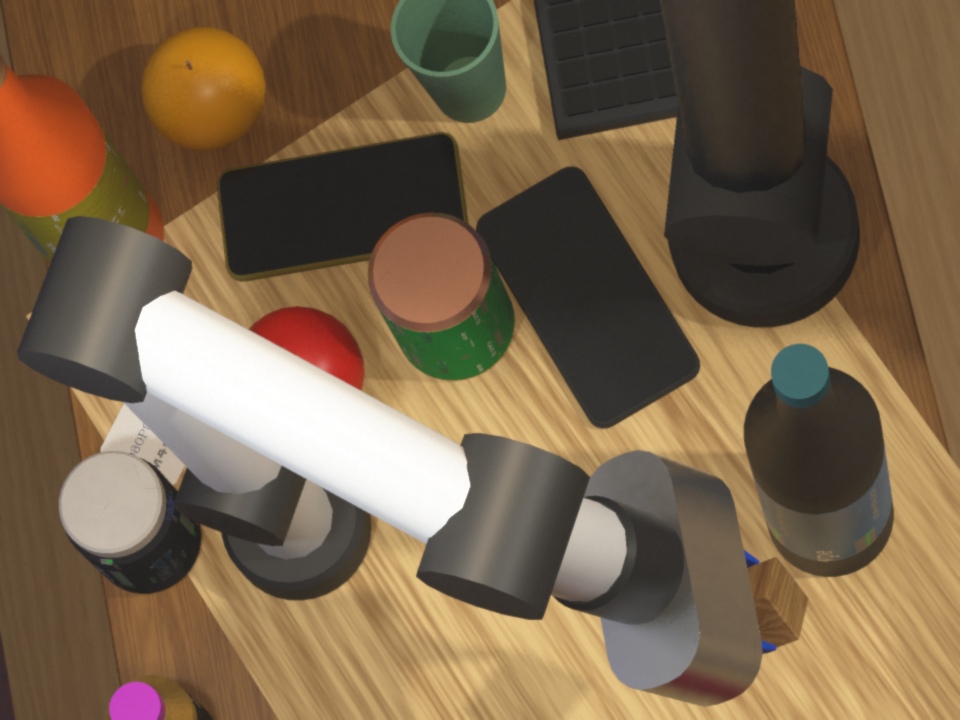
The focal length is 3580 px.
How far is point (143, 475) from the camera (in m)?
2.104
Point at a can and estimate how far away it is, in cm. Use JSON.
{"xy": [441, 296], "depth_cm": 210.0}
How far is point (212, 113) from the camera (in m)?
2.210
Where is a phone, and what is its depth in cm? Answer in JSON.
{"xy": [588, 297], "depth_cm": 219.5}
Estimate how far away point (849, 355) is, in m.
2.168
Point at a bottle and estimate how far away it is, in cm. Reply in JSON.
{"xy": [819, 465], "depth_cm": 193.3}
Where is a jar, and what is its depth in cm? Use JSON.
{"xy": [128, 522], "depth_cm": 209.7}
